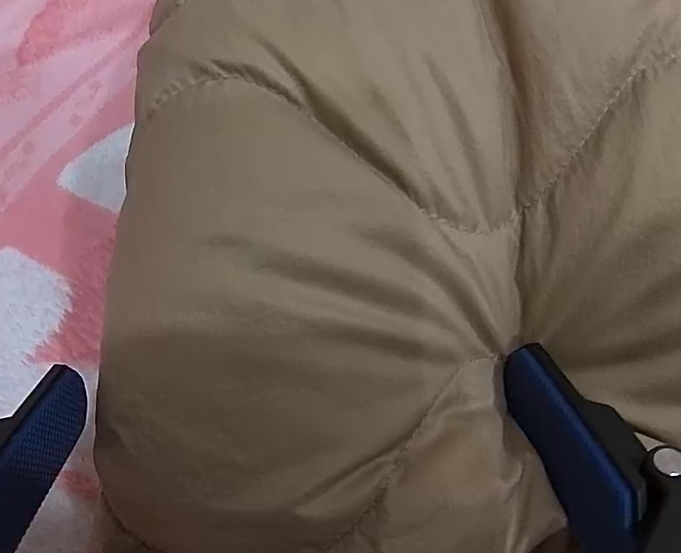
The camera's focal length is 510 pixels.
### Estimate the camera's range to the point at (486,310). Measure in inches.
4.1 in.

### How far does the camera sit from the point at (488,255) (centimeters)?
10.5 cm.

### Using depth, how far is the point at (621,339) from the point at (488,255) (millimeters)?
35 mm.

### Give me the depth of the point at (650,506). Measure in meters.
0.065 m.

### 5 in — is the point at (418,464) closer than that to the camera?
Yes.

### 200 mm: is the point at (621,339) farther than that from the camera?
No.

